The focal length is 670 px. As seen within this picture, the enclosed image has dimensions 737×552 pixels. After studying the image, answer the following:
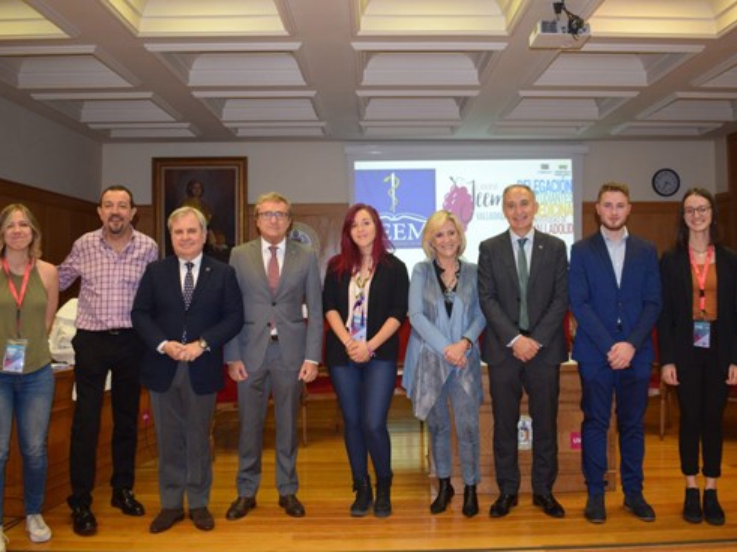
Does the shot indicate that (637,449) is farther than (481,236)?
No

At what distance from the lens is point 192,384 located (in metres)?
3.21

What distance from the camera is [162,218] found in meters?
8.98

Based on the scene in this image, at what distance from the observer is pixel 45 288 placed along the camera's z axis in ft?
10.5

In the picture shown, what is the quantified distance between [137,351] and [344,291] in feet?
3.59

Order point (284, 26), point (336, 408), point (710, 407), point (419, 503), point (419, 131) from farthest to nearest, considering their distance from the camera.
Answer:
point (419, 131) > point (336, 408) > point (284, 26) > point (419, 503) > point (710, 407)

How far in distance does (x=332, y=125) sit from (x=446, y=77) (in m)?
2.14

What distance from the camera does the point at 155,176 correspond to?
29.2 feet

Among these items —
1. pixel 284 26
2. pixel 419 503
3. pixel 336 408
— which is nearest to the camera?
pixel 419 503

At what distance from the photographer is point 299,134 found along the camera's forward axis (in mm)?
8315

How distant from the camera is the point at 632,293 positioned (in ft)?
10.4

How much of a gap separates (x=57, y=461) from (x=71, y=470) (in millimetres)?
546

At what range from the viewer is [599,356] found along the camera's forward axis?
3168 millimetres

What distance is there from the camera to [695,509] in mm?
3212

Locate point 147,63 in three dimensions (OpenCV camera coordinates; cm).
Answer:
(-184, -178, 569)

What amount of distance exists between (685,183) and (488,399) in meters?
6.62

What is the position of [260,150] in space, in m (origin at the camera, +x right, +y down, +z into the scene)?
(-1.42, -1.65, 8.90)

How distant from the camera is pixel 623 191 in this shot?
3.21 metres

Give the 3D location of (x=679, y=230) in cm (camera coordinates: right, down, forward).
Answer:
(154, -23, 323)

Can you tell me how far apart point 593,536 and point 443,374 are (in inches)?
40.4

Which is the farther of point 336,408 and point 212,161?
point 212,161

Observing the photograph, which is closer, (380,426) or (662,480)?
(380,426)

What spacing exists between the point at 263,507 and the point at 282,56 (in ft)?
13.3
